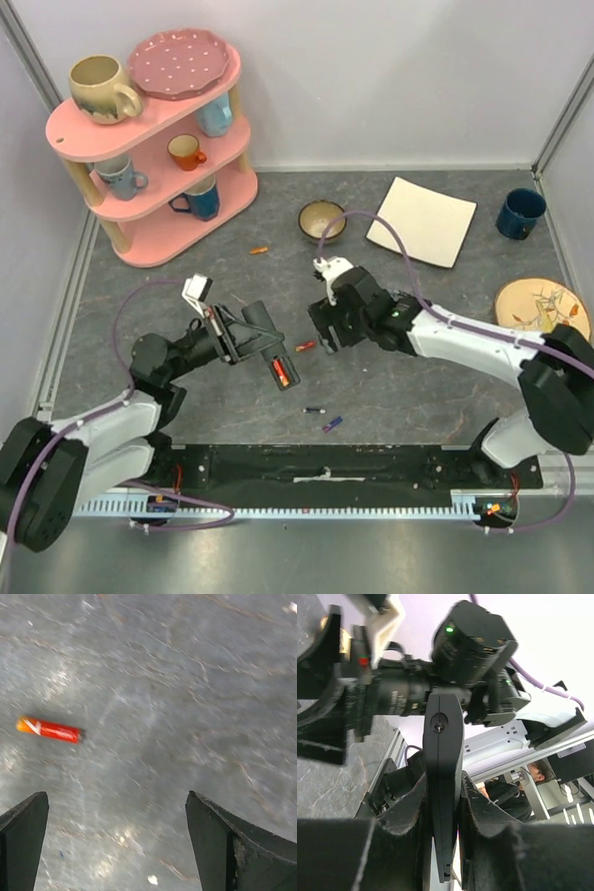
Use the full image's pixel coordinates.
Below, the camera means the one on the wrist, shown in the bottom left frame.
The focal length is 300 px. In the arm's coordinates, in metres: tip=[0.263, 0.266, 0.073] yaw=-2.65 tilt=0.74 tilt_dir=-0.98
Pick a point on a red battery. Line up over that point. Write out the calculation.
Red battery: at (49, 729)
Spot straight below the gripper: (123, 775)
Offset right in the image: about -0.049 m
Offset up in the image: about 0.032 m
Image right, in the arm's axes = (cos(yaw), sin(yaw)) = (cos(-2.65), sin(-2.65)) = (-0.882, -0.472)
Image up, in the arm's axes = (-sin(yaw), cos(yaw)) = (0.472, -0.882)
Move = offset right * image right + offset up * image up = -0.049 * (-0.882, -0.472) + 0.032 * (0.472, -0.882) = (0.058, -0.005) m
Goal = tip + move = (0.263, 0.266) + (0.058, -0.005) = (0.321, 0.261) m
Length of the move = sqrt(0.058^2 + (-0.005)^2) = 0.058 m
Already lined up (within 0.02 m)? 0.058 >= 0.02, so no
